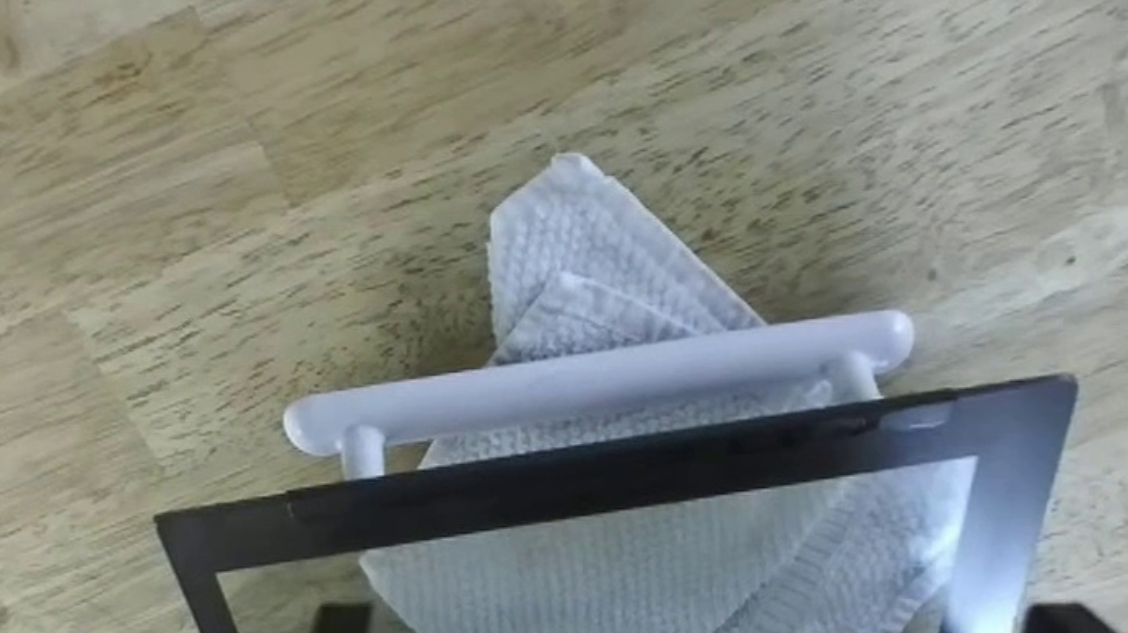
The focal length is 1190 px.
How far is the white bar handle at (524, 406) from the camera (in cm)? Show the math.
Real span ≈ 19.7 cm
Edges: (293, 444), (911, 343)
Span in pixels = √((911 - 293)² + (444 - 343)²) = 626 px
Depth = focal length × real span / span in pixels = 1190 × 19.7 / 626 = 37.4 cm
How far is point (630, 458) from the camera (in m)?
0.353
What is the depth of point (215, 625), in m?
0.383
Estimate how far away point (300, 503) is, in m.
0.354
